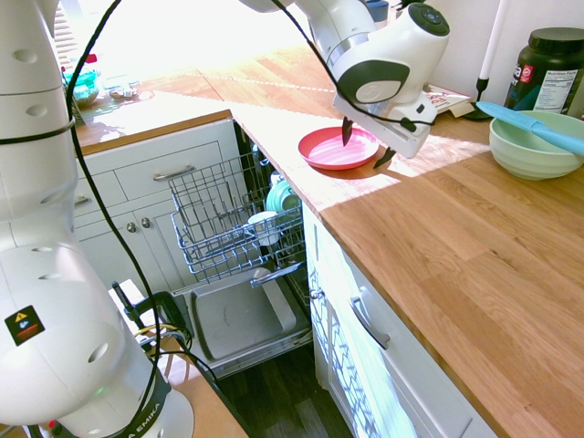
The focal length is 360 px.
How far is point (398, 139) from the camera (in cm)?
68.5
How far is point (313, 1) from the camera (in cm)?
51.4
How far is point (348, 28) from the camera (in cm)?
52.4
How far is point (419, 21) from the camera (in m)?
0.491
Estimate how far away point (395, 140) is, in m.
0.691
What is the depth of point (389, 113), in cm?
62.7
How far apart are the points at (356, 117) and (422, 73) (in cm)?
18.6
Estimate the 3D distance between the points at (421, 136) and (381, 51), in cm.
19.6
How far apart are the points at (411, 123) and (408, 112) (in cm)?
1.9
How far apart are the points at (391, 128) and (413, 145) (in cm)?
5.4
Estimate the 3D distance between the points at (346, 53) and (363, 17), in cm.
7.1
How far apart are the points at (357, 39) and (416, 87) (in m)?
0.135
